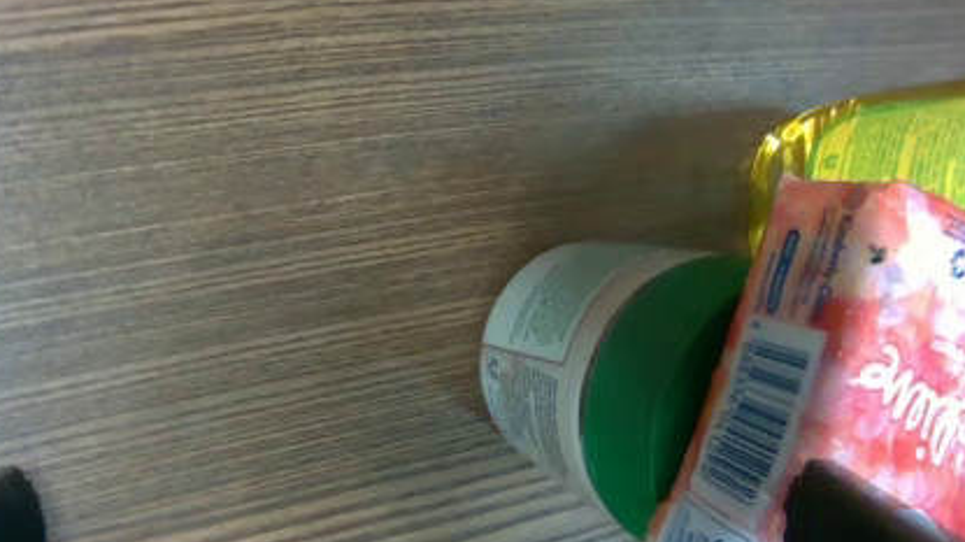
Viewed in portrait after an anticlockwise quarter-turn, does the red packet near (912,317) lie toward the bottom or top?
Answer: Top
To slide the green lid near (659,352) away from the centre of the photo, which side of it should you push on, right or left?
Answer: Left
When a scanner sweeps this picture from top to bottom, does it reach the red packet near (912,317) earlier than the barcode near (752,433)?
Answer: Yes
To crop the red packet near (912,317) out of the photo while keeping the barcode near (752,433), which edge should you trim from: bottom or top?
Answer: Top
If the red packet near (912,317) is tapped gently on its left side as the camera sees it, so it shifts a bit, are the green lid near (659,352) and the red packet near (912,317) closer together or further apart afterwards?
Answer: Further apart
